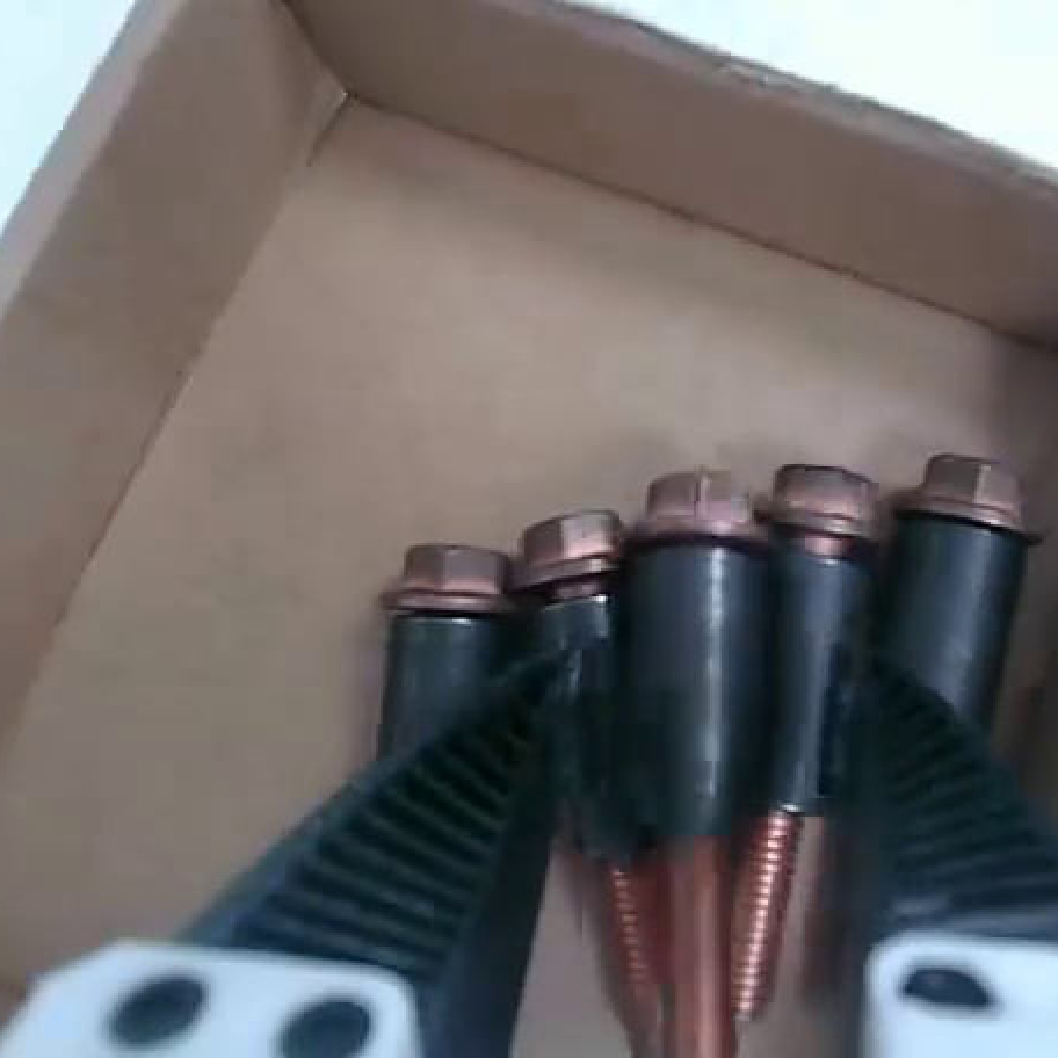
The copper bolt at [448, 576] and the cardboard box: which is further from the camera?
The cardboard box.
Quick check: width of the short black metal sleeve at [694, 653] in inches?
Roughly 0.7in.
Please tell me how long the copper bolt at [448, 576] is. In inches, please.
Roughly 0.6in.
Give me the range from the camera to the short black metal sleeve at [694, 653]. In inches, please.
Roughly 5.7in.
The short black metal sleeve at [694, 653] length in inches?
Roughly 1.6in.
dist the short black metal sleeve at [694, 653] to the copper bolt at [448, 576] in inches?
Roughly 1.5in.
